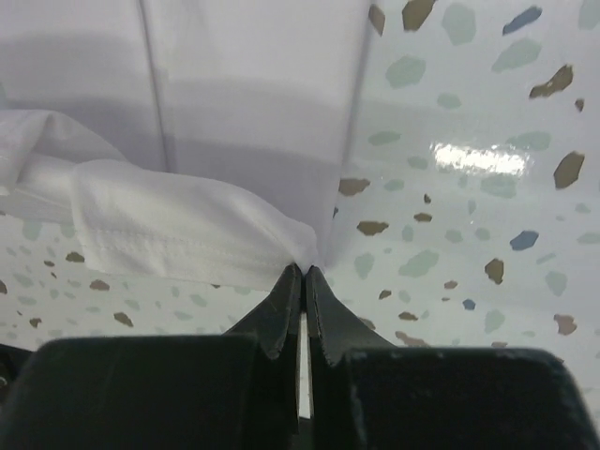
Query: Is pixel (140,316) at less than 400mm from the camera?
Result: Yes.
Query: Is pixel (362,152) at less than 91mm from the camera?
Result: No.
Query: Is pixel (535,168) at less than 90mm from the camera?
Result: No.
Query: Is pixel (396,208) at less than 500mm from the camera?
Result: Yes.
Query: Is pixel (577,249) at less than 450mm from the camera?
Result: Yes.
Query: Is pixel (270,314) at less than 50mm from the camera?
Result: No.
